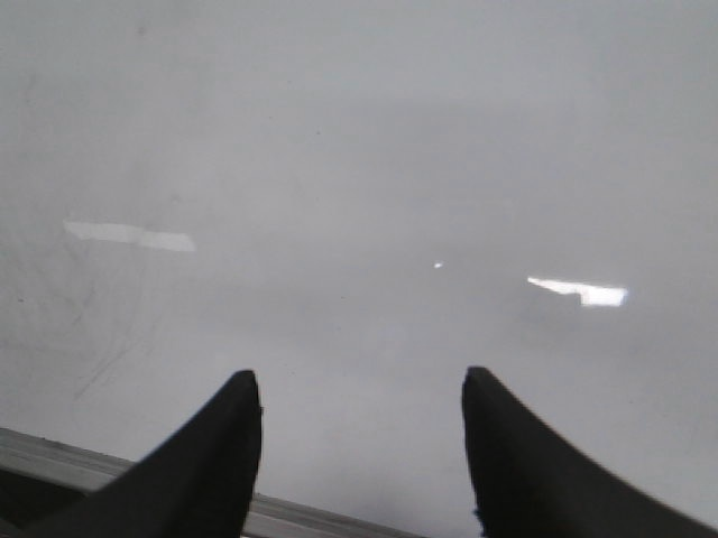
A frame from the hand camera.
Input: Judging from the image, how far is point x=393, y=56 from point x=172, y=369 in centimetres? Format: JSON
Output: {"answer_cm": 18.5}
Input: So is point x=554, y=461 further from the camera than 18 cm, would you say? Format: JSON
Output: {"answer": false}
Input: Say whether point x=393, y=56 is located less than 44 cm from the camera that shot this. Format: JSON
Output: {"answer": true}
Input: Point x=172, y=369 closer than 20 cm to the lens? Format: JSON
Output: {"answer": false}
